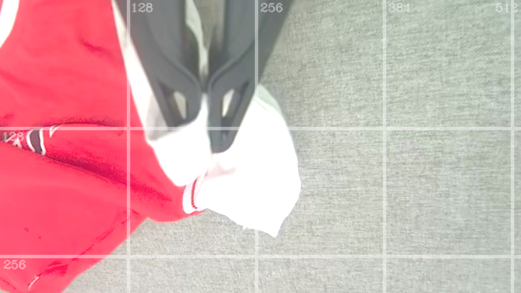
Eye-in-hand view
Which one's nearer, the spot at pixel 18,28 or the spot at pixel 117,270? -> spot at pixel 18,28
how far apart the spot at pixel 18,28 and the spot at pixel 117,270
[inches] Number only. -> 7.3
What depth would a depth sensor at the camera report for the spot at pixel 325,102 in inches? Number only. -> 7.6
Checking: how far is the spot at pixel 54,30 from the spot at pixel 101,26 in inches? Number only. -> 1.1
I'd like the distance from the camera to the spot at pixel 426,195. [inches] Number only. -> 8.1
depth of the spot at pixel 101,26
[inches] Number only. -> 7.4
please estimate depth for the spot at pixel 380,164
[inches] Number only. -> 8.0
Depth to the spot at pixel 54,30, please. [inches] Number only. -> 7.4
